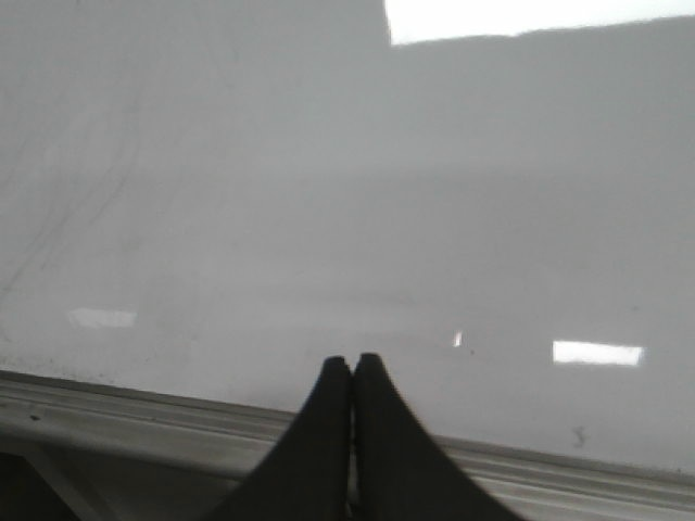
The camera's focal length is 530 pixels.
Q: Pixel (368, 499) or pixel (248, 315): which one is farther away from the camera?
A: Pixel (248, 315).
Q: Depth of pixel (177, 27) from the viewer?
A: 183 millimeters.
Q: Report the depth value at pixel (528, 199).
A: 161 millimeters.
